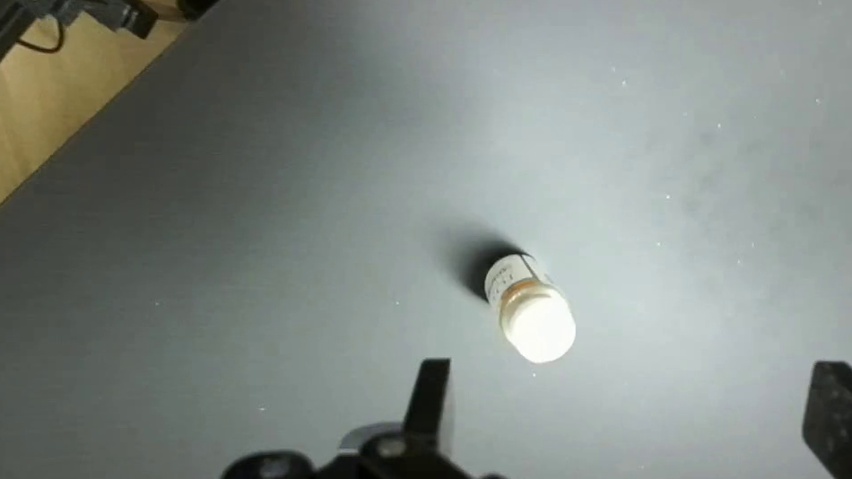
The image puts the white cap at [537, 317] at a depth of 16.8 inches.
The white cap at [537, 317] measures 1.8 inches across.
